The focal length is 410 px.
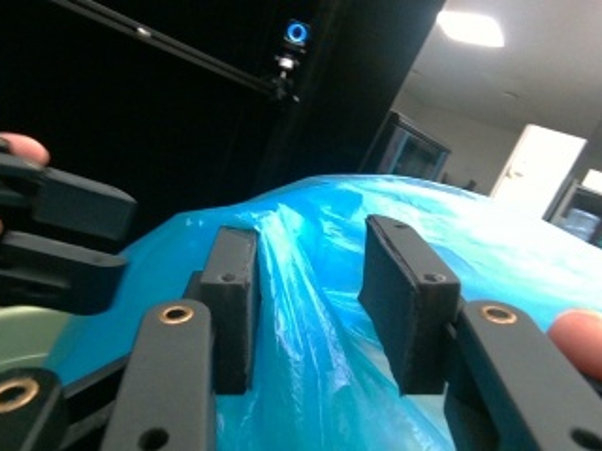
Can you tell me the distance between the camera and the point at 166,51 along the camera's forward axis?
3.683 ft

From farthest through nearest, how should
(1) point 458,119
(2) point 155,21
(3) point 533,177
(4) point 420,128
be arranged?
(1) point 458,119 → (3) point 533,177 → (4) point 420,128 → (2) point 155,21

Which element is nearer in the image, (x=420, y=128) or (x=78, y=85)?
(x=78, y=85)

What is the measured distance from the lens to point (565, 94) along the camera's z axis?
4.407 m

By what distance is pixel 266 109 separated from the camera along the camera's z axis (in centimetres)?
148.0

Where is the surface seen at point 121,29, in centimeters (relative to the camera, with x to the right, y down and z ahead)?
(-45.0, -49.2, 99.4)

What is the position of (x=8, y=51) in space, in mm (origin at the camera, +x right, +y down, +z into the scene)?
(-683, -407, 911)

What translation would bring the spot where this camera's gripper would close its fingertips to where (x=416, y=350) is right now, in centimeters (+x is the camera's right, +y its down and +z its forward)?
(1.9, 1.7, -3.6)

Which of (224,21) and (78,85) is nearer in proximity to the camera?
(78,85)

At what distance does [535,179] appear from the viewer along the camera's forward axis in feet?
13.463

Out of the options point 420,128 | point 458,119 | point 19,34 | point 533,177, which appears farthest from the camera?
point 458,119

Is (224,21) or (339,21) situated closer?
(224,21)

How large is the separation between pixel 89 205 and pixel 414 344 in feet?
0.545

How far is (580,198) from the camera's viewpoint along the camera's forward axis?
160.71 inches

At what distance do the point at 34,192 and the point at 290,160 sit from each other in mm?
1391

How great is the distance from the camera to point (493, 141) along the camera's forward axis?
15.923 ft

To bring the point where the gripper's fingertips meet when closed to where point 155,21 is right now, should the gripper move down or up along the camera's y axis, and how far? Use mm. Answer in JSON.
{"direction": "up", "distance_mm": 557}

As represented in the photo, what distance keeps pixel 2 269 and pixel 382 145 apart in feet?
4.616

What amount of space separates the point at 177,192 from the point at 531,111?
4.468m

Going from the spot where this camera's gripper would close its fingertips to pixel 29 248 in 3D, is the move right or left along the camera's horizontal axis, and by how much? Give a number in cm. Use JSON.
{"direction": "left", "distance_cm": 9.1}

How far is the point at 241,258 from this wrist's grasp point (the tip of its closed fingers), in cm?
3.5

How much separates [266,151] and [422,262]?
1494 mm

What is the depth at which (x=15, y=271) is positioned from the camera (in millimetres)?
129

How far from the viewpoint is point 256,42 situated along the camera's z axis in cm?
134.0

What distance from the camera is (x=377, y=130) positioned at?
1.371m

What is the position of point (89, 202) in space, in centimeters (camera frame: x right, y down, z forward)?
(-9.9, -1.1, 18.6)
